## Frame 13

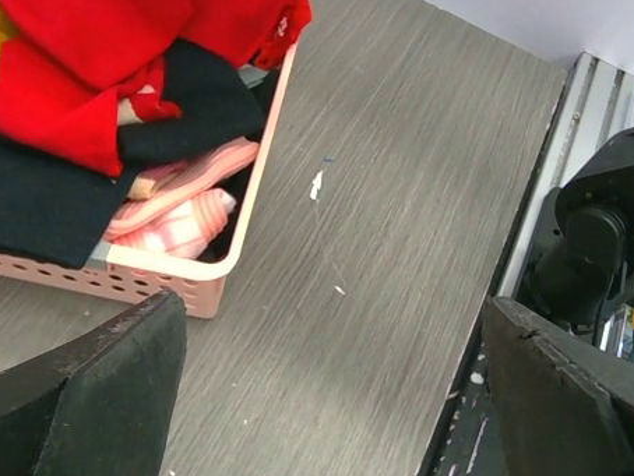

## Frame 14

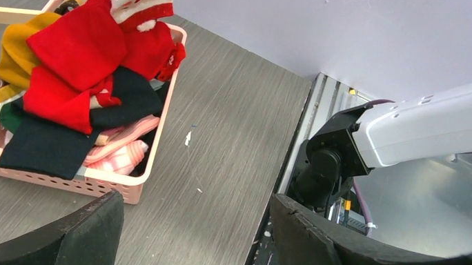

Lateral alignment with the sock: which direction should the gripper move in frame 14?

left

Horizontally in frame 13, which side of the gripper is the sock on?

left

